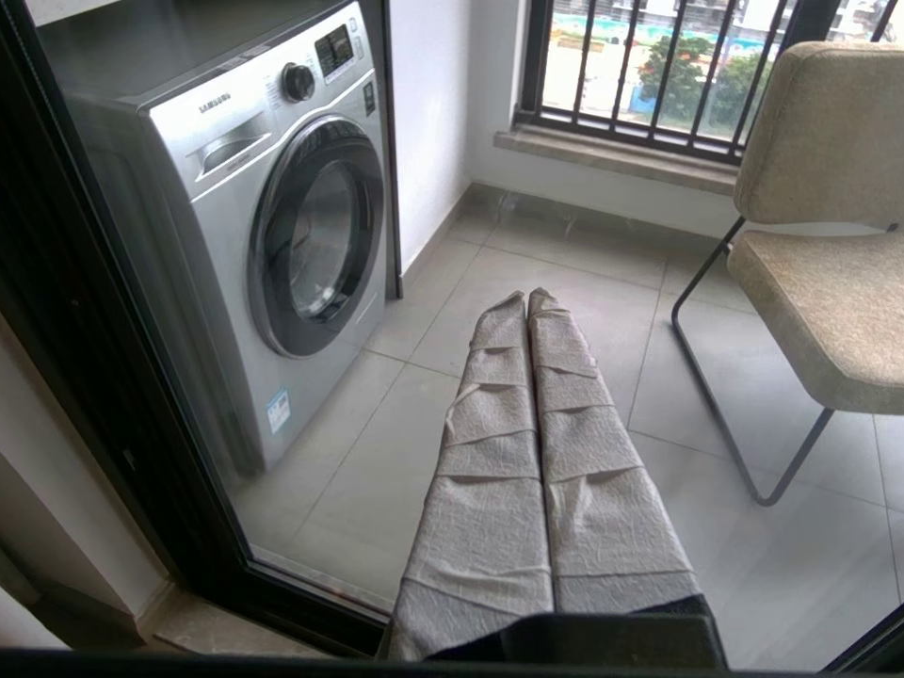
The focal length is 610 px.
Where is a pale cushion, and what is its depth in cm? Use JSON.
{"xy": [876, 106], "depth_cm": 128.3}
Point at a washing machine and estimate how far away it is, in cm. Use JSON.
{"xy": [223, 97], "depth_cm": 87.0}
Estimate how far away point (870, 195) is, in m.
1.403
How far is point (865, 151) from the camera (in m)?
1.337
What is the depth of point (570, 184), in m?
1.990
